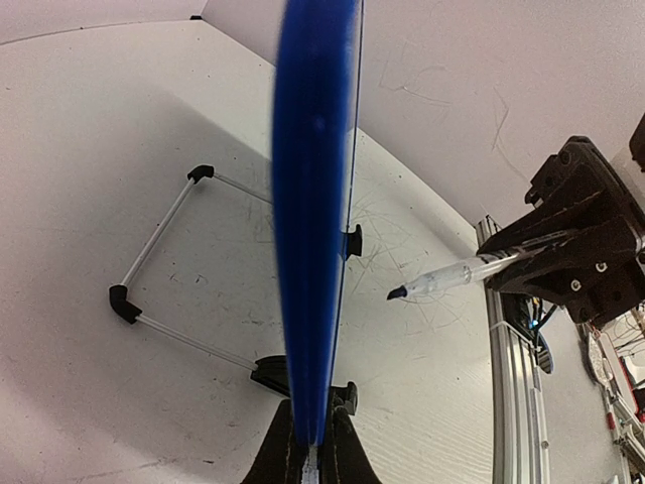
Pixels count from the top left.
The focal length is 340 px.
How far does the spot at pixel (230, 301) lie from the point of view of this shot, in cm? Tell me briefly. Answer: Somewhere near 23.3cm.
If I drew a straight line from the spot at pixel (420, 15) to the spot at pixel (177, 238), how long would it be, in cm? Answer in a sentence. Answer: It's about 55.2cm.
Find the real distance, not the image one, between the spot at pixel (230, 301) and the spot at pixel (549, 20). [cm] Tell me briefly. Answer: 66.0cm or so.
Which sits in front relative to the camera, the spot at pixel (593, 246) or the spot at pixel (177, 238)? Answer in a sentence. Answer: The closer one is the spot at pixel (593, 246).
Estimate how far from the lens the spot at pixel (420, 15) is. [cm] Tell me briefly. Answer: Somewhere near 50.2cm.
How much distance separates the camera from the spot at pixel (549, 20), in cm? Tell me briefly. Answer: Roughly 41.9cm from the viewpoint.
